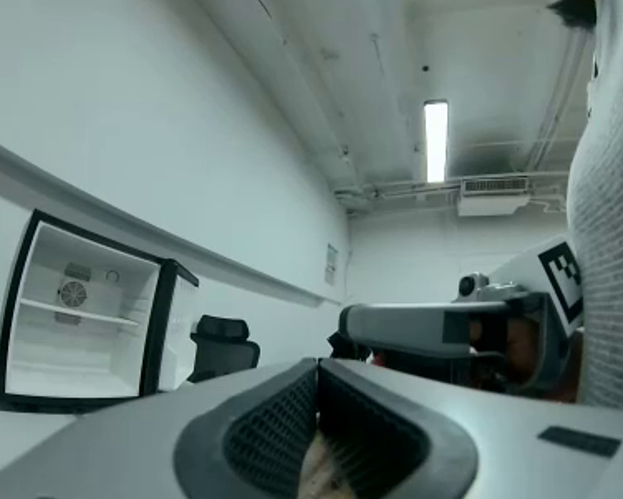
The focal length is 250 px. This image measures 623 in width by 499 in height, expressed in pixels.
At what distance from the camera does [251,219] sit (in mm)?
1958

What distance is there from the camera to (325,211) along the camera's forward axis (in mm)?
3289

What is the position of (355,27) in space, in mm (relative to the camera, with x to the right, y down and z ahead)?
(365, -1826, 1616)

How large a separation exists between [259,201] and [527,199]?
3.299m

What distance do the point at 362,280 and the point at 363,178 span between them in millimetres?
1565

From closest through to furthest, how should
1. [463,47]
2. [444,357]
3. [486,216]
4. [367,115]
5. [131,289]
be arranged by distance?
1. [444,357]
2. [131,289]
3. [463,47]
4. [367,115]
5. [486,216]

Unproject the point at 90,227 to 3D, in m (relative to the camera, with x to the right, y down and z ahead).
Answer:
(-1.091, -0.090, 1.002)

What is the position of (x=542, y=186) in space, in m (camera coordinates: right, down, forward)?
(3.256, -0.836, 2.725)

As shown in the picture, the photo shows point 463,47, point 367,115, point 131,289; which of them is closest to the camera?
point 131,289

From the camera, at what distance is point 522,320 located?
127 mm

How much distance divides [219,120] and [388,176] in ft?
8.154

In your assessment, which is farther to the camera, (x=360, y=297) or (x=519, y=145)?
(x=360, y=297)

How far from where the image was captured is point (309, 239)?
2.867m

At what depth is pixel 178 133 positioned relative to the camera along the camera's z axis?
1325mm

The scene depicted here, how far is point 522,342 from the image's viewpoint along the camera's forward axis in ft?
0.413

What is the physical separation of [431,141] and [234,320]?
225.4 cm

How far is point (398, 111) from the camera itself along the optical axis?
234.2 centimetres

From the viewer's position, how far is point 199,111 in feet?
4.759

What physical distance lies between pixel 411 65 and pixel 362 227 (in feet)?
8.510

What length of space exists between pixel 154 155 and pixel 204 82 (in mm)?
708

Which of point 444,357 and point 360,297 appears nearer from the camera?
point 444,357

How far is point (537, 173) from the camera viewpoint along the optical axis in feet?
8.108
